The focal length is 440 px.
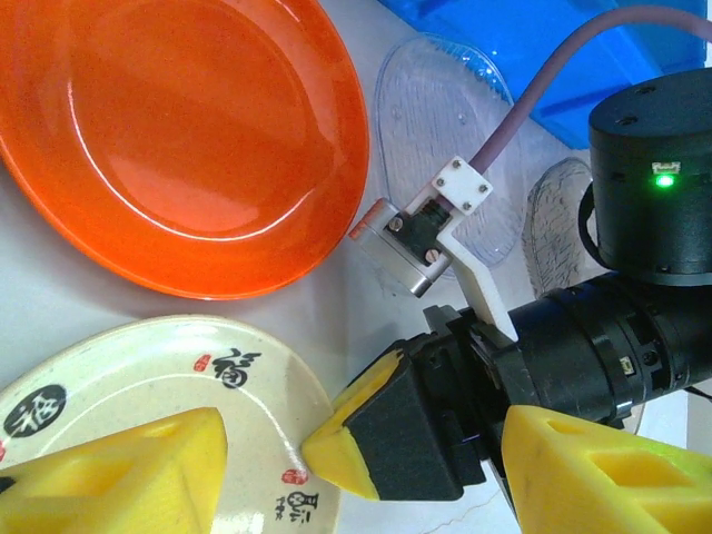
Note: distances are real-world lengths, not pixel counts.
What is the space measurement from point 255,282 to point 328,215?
5.0cm

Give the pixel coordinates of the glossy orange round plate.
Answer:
(167,146)

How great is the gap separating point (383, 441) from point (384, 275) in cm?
9.7

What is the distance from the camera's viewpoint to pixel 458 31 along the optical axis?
0.877 feet

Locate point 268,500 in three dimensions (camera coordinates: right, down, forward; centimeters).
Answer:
(-3.9, 10.4, 19.4)

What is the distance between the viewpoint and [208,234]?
17.5 cm

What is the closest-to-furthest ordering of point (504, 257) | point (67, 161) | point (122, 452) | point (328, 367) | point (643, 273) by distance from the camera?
point (122, 452) < point (67, 161) < point (643, 273) < point (328, 367) < point (504, 257)

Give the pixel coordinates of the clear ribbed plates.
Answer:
(445, 135)

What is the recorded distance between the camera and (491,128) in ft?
1.055

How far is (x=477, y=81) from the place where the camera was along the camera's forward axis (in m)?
0.311

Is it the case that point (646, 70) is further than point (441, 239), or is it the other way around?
point (646, 70)

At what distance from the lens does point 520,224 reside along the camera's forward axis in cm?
34.4

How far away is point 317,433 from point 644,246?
0.495 ft

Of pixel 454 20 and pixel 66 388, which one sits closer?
pixel 66 388

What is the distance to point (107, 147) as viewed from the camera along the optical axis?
150mm

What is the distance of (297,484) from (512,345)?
118 millimetres

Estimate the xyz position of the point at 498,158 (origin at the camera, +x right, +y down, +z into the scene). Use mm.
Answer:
(107, -81, 328)

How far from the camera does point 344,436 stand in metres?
0.178

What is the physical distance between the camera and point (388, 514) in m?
0.244
